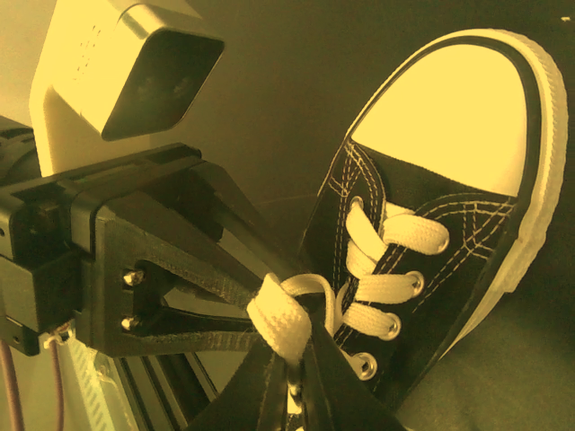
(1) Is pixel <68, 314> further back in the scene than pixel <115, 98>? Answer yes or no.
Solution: yes
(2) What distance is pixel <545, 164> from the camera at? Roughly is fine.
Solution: 108 millimeters, roughly.
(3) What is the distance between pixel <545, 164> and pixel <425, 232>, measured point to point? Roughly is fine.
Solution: About 42 millimeters.
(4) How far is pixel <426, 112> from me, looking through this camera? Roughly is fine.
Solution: 126 millimeters.
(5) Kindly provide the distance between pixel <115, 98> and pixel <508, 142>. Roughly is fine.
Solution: Roughly 120 millimeters.
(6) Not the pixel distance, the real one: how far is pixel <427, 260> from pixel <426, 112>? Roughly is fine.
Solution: Approximately 53 millimeters.
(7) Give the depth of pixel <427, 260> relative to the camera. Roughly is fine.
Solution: 118 millimeters.
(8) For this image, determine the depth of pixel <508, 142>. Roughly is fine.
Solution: It's roughly 109 millimeters from the lens.
